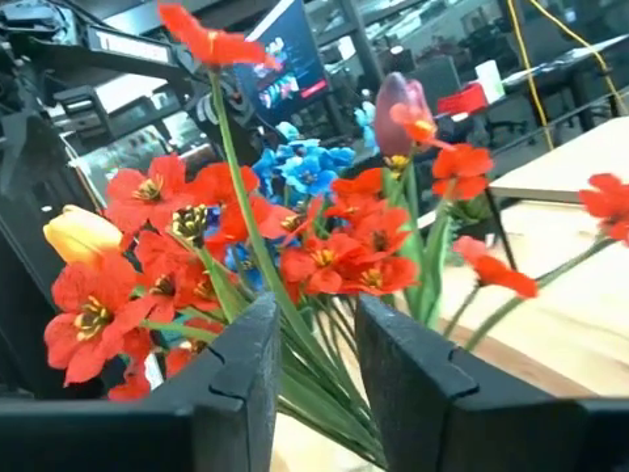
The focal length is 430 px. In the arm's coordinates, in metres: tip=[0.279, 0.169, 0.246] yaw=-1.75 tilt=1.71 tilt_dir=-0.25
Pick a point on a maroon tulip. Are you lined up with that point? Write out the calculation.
Maroon tulip: at (401, 92)
Where the gripper would land if lowered straight down: below the image
Gap right in the image ≈ 0.083 m
Gap up in the image ≈ 0.151 m
Image right, in the arm's axes = (cos(yaw), sin(yaw)) = (cos(-1.75), sin(-1.75)) = (-0.178, -0.984)
Image up, in the arm's axes = (-sin(yaw), cos(yaw)) = (0.984, -0.178)
Move = gap right × image right + gap up × image up = 0.083 × (-0.178, -0.984) + 0.151 × (0.984, -0.178) = (0.134, -0.109) m
New position = tip + move = (0.279, 0.169) + (0.134, -0.109) = (0.413, 0.060) m
Distance to move = √(0.134² + (-0.109)²) = 0.173 m
Lined up (within 0.02 m)? 0.173 ≥ 0.02, so no
